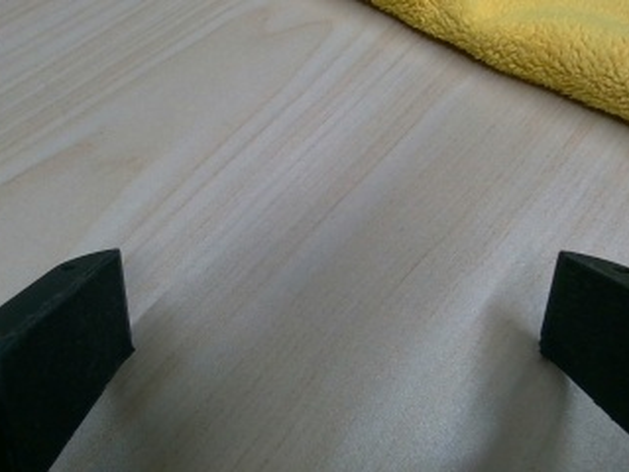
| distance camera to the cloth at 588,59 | 124 millimeters |
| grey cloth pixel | Not in view |
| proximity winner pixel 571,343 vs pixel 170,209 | Pixel 571,343 |
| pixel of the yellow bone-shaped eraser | Not in frame |
